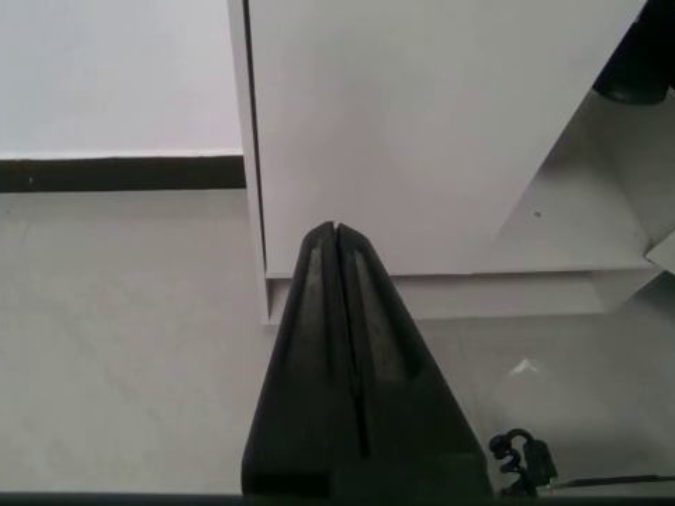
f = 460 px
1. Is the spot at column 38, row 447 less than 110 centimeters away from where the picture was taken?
yes
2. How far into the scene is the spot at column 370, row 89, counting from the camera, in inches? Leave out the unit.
11
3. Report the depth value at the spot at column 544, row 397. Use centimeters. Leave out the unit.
56
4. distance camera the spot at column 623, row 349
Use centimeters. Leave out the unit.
60
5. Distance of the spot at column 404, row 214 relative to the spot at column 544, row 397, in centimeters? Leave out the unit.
32
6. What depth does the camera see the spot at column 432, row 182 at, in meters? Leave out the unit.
0.37
